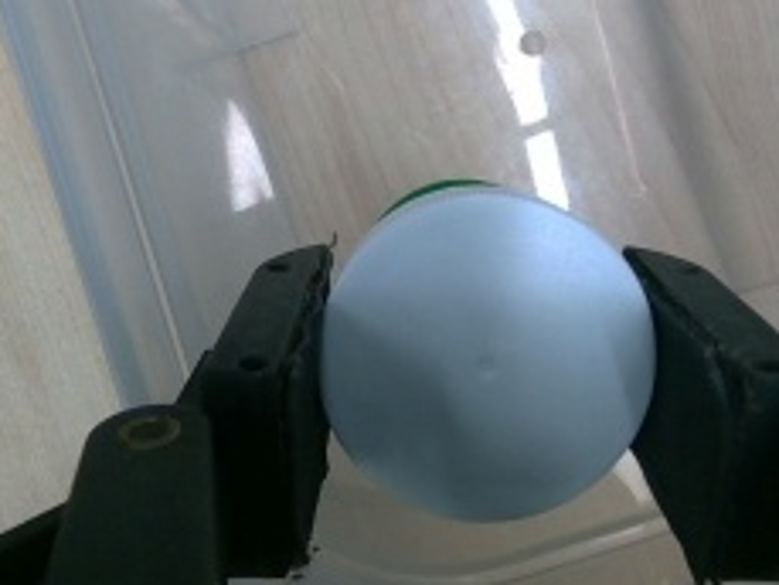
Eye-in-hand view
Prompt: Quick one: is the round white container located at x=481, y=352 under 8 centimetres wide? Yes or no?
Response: Yes.

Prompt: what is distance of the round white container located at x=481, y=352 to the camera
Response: Depth: 8.5 centimetres.

